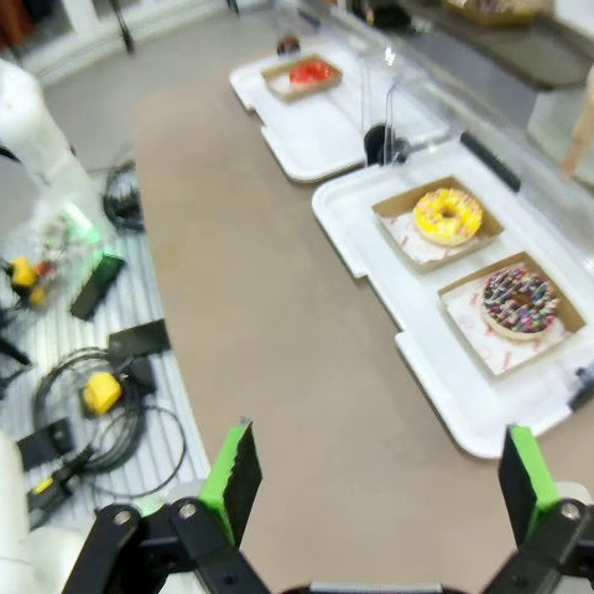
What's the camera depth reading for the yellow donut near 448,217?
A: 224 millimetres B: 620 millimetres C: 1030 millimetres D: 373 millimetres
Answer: B
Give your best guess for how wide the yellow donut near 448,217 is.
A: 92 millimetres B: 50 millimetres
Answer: A
